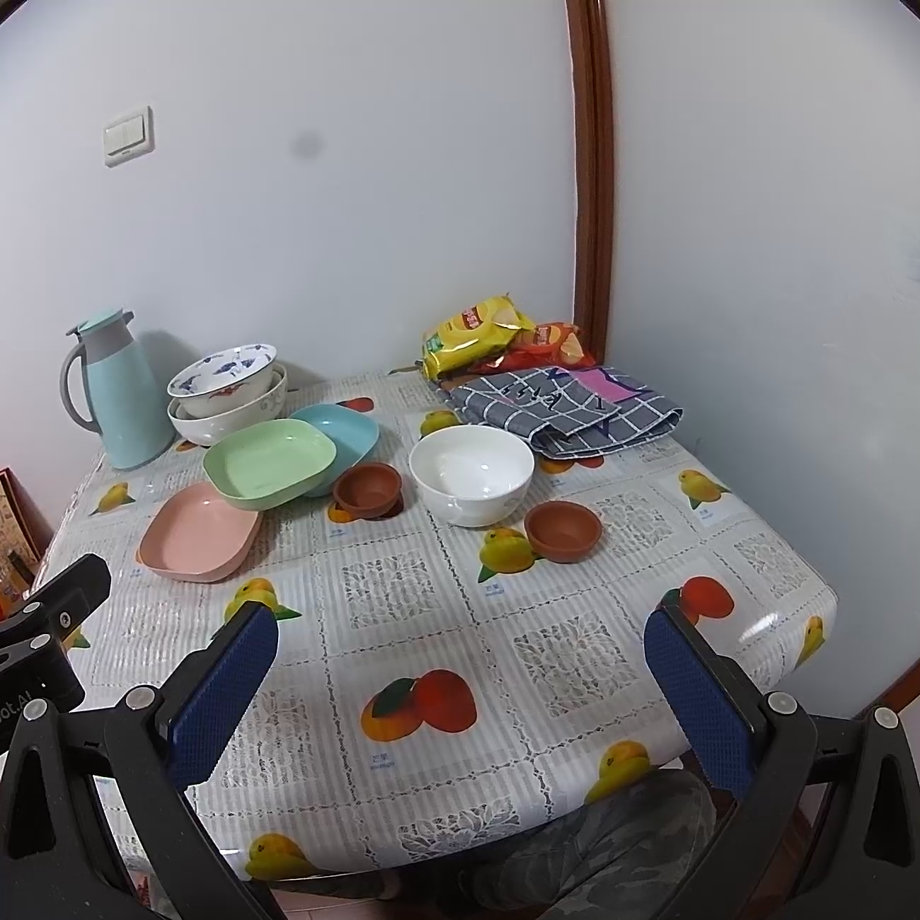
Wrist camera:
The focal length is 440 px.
Q1. For a grab at the centre of this view, which way would the grab be too far relative to the jug, right or left?
A) left
B) right
A1. B) right

Q2. If the left half of the photo were blacked out, could you still see the jug?
A) yes
B) no
A2. B) no

